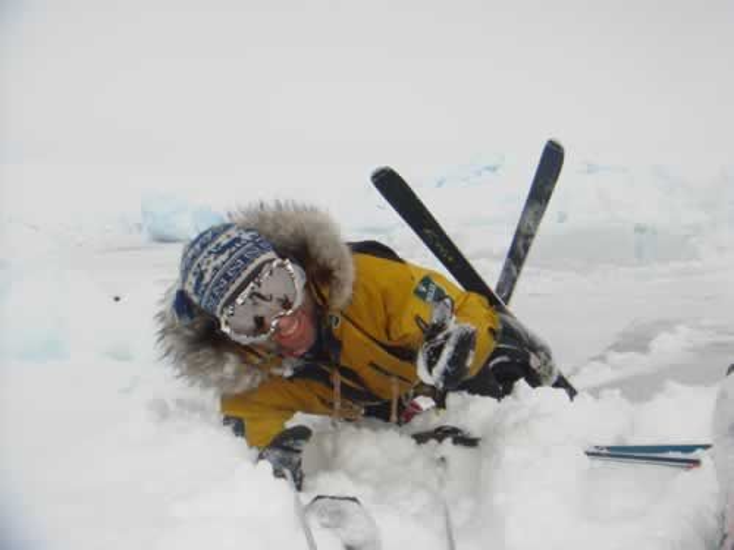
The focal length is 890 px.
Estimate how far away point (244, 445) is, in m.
2.25
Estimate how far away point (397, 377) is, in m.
2.36
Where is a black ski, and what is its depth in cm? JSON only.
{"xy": [442, 238], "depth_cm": 301.2}
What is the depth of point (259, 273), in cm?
201.8
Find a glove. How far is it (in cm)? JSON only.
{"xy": [445, 348], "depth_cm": 213.2}
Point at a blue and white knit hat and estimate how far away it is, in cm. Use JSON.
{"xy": [219, 267], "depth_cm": 199.8}
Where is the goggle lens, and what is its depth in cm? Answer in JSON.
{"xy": [264, 302], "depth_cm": 203.1}
